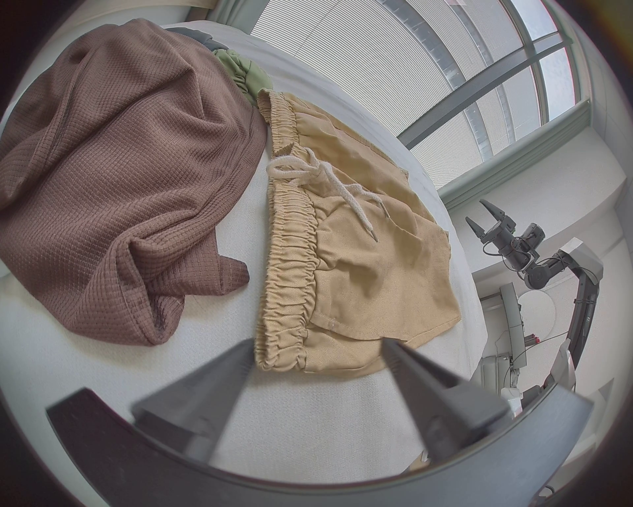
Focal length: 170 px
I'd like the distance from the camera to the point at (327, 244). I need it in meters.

I'd estimate 0.119 m.

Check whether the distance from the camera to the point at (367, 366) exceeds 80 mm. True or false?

true

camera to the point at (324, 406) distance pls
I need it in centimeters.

The depth is 9.7 cm.

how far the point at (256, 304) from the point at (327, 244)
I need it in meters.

0.062 m

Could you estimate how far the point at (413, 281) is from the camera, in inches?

The point at (413, 281) sits about 9.3 in away.

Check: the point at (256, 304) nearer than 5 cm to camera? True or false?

false

